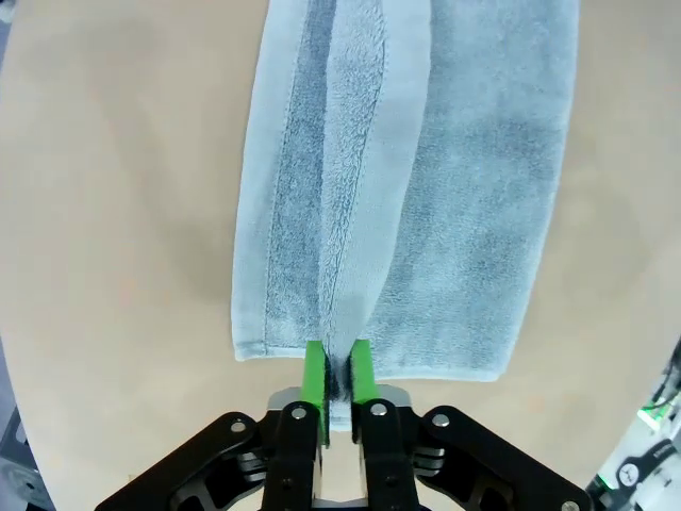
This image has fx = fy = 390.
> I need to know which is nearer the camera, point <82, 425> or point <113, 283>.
point <113, 283>
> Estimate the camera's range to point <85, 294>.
184 millimetres
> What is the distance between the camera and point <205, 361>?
209 millimetres
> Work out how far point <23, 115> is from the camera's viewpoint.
144 millimetres
